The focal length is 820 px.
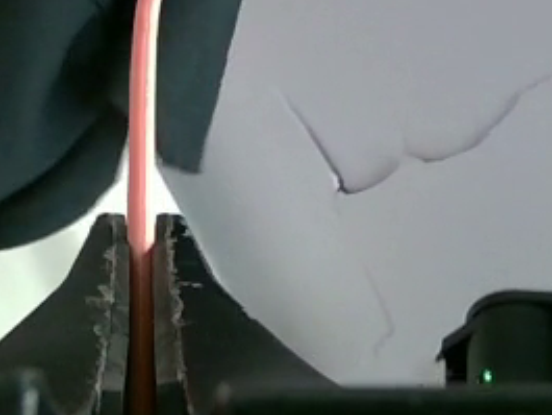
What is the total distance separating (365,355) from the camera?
99.5 centimetres

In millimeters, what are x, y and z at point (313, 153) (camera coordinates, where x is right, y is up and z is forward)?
(38, 66, 963)

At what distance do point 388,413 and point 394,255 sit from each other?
3.023 feet

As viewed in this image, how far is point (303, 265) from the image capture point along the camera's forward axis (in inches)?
39.49

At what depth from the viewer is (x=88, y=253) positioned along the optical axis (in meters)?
0.120

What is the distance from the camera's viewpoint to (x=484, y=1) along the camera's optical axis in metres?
0.840

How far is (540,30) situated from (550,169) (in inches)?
5.36

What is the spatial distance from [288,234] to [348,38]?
0.244 meters

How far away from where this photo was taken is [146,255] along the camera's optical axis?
11.9cm

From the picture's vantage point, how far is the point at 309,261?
99.9 centimetres

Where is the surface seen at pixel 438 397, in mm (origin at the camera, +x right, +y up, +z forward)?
(7, -8, 37)

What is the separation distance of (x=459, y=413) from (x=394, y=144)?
35.11 inches

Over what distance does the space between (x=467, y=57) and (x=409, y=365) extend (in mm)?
350

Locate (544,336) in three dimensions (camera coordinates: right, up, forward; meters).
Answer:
(0.160, -0.077, 0.540)

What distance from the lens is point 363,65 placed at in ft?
2.991

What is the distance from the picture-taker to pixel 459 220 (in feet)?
2.967

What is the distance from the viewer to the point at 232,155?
1012mm
